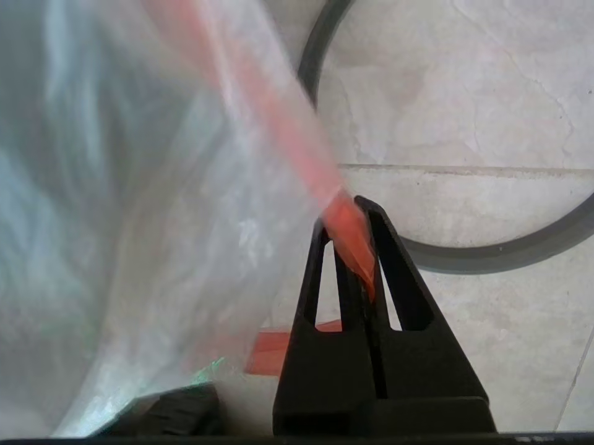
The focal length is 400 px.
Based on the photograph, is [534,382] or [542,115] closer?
[542,115]

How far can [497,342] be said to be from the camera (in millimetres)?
371

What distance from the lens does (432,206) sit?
1.042 ft

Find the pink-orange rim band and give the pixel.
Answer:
[294, 136]

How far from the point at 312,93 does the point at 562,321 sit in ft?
0.98

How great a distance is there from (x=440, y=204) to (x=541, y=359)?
0.20 m

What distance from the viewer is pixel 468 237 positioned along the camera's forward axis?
1.065ft

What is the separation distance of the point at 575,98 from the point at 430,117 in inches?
3.75

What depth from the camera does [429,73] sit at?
27.0 cm

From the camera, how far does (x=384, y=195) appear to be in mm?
321

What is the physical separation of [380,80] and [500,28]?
81mm

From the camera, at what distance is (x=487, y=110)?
27.4cm

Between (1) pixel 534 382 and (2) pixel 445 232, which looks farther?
(1) pixel 534 382

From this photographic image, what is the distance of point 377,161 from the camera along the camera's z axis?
0.31 meters

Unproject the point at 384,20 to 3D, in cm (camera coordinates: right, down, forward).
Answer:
(5.7, -13.3, 26.0)

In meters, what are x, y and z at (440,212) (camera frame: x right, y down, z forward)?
(0.116, -0.008, 0.319)

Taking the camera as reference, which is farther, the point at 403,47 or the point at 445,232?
the point at 445,232

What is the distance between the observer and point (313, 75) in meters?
0.29
